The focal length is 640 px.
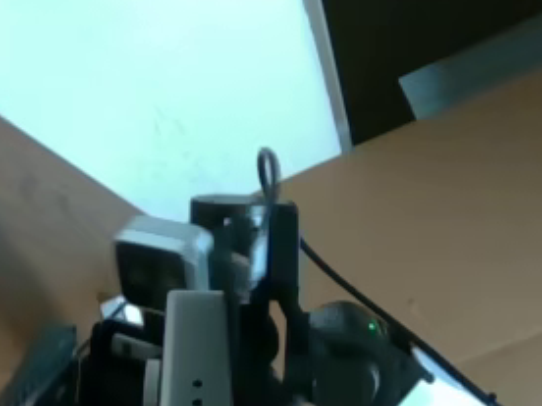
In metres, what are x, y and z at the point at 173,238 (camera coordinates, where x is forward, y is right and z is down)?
(0.281, -0.044, 0.016)

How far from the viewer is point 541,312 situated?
99.8cm

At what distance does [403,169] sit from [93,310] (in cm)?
62.3

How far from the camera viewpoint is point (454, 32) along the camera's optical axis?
111.1 cm

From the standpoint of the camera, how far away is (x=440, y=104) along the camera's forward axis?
3.820ft

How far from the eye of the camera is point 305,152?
3.727ft

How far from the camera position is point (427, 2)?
3.341 feet

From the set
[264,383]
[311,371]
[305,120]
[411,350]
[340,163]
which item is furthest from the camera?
[340,163]

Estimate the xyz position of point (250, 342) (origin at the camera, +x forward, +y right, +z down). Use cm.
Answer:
(36.8, -1.3, 8.1)

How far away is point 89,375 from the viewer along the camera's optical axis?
1.046ft

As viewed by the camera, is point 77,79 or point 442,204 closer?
point 77,79

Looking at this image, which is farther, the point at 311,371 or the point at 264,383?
the point at 311,371

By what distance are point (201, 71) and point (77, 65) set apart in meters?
0.163

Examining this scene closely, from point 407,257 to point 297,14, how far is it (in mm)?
485

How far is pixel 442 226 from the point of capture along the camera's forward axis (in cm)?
108.4

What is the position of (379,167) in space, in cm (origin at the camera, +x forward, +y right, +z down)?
(115.7, 18.7, -6.0)

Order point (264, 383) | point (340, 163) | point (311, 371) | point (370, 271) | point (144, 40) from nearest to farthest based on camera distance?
1. point (264, 383)
2. point (311, 371)
3. point (144, 40)
4. point (370, 271)
5. point (340, 163)

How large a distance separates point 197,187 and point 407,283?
15.20 inches

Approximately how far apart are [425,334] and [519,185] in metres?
0.284

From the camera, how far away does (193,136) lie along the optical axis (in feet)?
3.064

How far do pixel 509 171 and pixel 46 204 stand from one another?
0.740m

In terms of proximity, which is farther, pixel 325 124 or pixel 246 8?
pixel 325 124

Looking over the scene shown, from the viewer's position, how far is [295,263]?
0.375 metres
